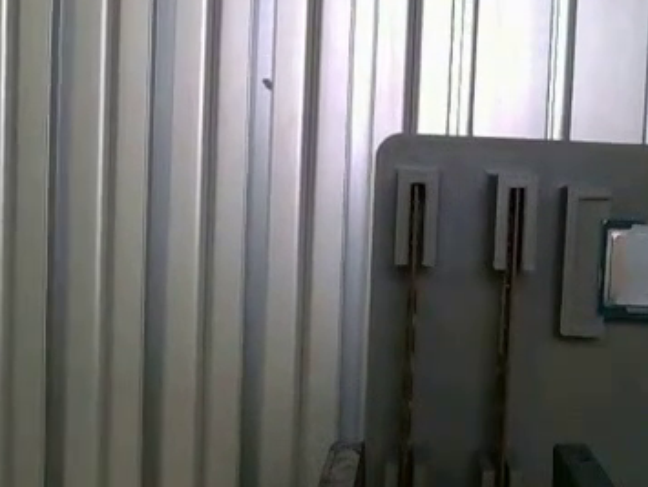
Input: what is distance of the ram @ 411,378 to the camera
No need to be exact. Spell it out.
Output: twenty-eight centimetres
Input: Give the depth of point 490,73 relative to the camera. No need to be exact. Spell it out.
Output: twenty-eight centimetres
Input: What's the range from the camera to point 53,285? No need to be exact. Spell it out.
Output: thirty centimetres
